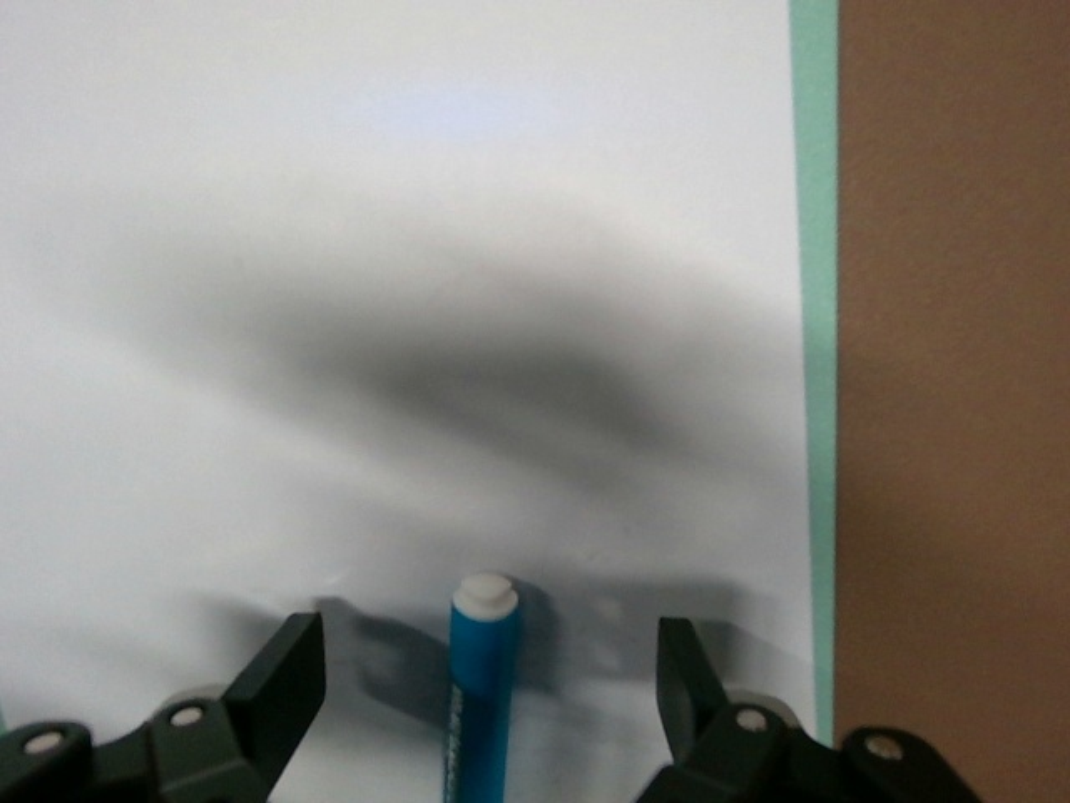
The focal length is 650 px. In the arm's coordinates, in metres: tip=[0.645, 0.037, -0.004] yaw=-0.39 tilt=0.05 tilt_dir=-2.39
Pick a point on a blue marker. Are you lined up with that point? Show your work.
Blue marker: pixel (484, 686)
Going straight down, the gripper lands at: (496, 640)
Offset right in the picture ≈ -0.003 m
Offset up in the picture ≈ -0.004 m
Picture right, in the arm's axes = (cos(yaw), sin(yaw)) = (cos(-0.39), sin(-0.39)) = (0.925, -0.380)
Picture up, in the arm's axes = (-sin(yaw), cos(yaw)) = (0.380, 0.925)
Move = offset right * picture right + offset up * picture up = -0.003 * (0.925, -0.380) + (-0.004) * (0.380, 0.925) = (-0.004, -0.003) m
New position = tip + move = (0.645, 0.037) + (-0.004, -0.003) = (0.641, 0.034) m
Distance to move = sqrt((-0.004)^2 + (-0.003)^2) = 0.005 m
Lined up (within 0.02 m)? 0.005 < 0.02, so yes
